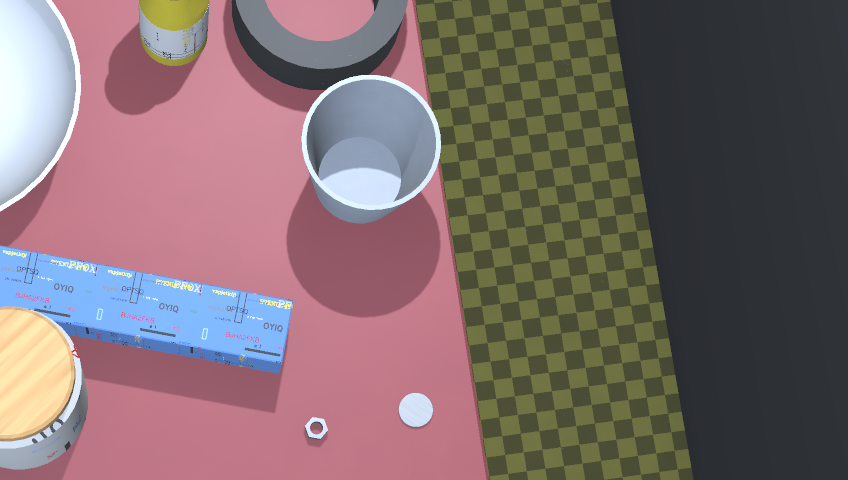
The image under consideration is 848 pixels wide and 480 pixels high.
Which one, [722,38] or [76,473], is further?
[722,38]

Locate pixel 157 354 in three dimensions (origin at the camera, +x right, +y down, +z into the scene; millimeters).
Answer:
(-169, 73, 1417)

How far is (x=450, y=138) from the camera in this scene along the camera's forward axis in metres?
2.226

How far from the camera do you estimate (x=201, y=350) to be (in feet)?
4.552

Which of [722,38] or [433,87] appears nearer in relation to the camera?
[722,38]

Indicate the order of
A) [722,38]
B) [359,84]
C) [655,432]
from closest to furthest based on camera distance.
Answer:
[359,84] → [722,38] → [655,432]

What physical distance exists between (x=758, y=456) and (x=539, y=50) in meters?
0.524

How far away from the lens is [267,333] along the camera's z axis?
138.7 cm

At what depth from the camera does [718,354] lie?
2.029 metres

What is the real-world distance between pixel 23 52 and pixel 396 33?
24.0cm

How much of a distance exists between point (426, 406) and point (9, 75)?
343 mm

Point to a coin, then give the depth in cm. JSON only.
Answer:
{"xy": [415, 409], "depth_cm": 142.6}

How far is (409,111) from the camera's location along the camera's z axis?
1397mm

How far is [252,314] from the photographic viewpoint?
4.555 ft

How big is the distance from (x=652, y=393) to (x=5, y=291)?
95.6 cm

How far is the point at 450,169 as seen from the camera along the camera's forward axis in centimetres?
221.9

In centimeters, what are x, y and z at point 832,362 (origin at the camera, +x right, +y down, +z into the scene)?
(31.2, 9.4, 170.5)

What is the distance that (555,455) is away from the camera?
216.7 cm
